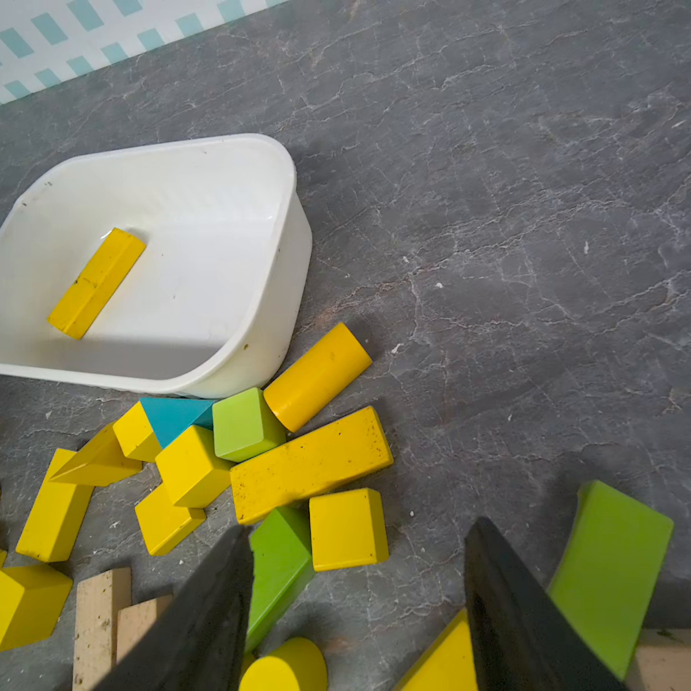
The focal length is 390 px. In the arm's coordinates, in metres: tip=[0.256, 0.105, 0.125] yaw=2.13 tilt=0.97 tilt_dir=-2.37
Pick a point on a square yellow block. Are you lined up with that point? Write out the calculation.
Square yellow block: pixel (345, 514)
Spot straight below the gripper: (421, 551)
Offset right in the image ≈ -0.031 m
Offset up in the image ≈ 0.015 m
Image right, in the arm's axes = (cos(yaw), sin(yaw)) = (cos(2.13), sin(2.13)) = (-0.531, 0.848)
Image up, in the arm's axes = (-sin(yaw), cos(yaw)) = (-0.848, -0.531)
Move = offset right × image right + offset up × image up = -0.031 × (-0.531, 0.848) + 0.015 × (-0.848, -0.531) = (0.004, -0.034) m
Goal = tip + move = (0.256, 0.105) + (0.004, -0.034) = (0.260, 0.071) m
Length of the move = √(0.004² + (-0.034)²) = 0.034 m
Lined up (within 0.02 m)? 0.034 ≥ 0.02, so no
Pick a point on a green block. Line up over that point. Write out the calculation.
Green block: pixel (249, 430)
Spot straight below the gripper: (421, 551)
Offset right in the image ≈ -0.087 m
Offset up in the image ≈ 0.055 m
Image right, in the arm's axes = (cos(yaw), sin(yaw)) = (cos(2.13), sin(2.13)) = (-0.531, 0.848)
Image up, in the arm's axes = (-sin(yaw), cos(yaw)) = (-0.848, -0.531)
Move = offset right × image right + offset up × image up = -0.087 × (-0.531, 0.848) + 0.055 × (-0.848, -0.531) = (0.000, -0.103) m
Goal = tip + move = (0.256, 0.105) + (0.000, -0.103) = (0.256, 0.002) m
Length of the move = √(0.000² + (-0.103)²) = 0.103 m
Lined up before moving (within 0.02 m)? 0.103 ≥ 0.02, so no
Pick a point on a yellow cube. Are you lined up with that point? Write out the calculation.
Yellow cube: pixel (15, 615)
Spot straight below the gripper: (421, 551)
Offset right in the image ≈ -0.219 m
Offset up in the image ≈ -0.030 m
Image right, in the arm's axes = (cos(yaw), sin(yaw)) = (cos(2.13), sin(2.13)) = (-0.531, 0.848)
Image up, in the arm's axes = (-sin(yaw), cos(yaw)) = (-0.848, -0.531)
Move = offset right × image right + offset up × image up = -0.219 × (-0.531, 0.848) + (-0.030) × (-0.848, -0.531) = (0.142, -0.170) m
Goal = tip + move = (0.256, 0.105) + (0.142, -0.170) = (0.398, -0.065) m
Length of the move = √(0.142² + (-0.170)²) = 0.222 m
Lined up (within 0.02 m)? 0.222 ≥ 0.02, so no
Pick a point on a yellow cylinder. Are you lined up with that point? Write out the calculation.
Yellow cylinder: pixel (303, 390)
Spot straight below the gripper: (421, 551)
Offset right in the image ≈ -0.057 m
Offset up in the image ≈ 0.076 m
Image right, in the arm's axes = (cos(yaw), sin(yaw)) = (cos(2.13), sin(2.13)) = (-0.531, 0.848)
Image up, in the arm's axes = (-sin(yaw), cos(yaw)) = (-0.848, -0.531)
Move = offset right × image right + offset up × image up = -0.057 × (-0.531, 0.848) + 0.076 × (-0.848, -0.531) = (-0.034, -0.089) m
Goal = tip + move = (0.256, 0.105) + (-0.034, -0.089) = (0.222, 0.016) m
Length of the move = √((-0.034)² + (-0.089)²) = 0.095 m
Lined up (within 0.02 m)? 0.095 ≥ 0.02, so no
